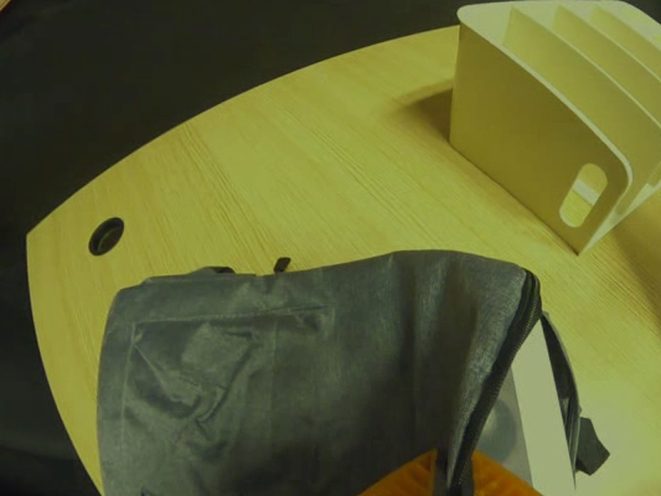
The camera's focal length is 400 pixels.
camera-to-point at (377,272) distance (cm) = 29.7
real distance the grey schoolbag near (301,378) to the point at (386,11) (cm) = 63.3
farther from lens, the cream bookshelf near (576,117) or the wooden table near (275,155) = wooden table
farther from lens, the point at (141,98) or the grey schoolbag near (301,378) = point at (141,98)
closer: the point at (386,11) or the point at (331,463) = point at (331,463)
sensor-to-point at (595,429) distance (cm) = 24.3
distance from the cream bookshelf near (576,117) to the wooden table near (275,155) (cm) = 33.7
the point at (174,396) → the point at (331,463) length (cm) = 13.7
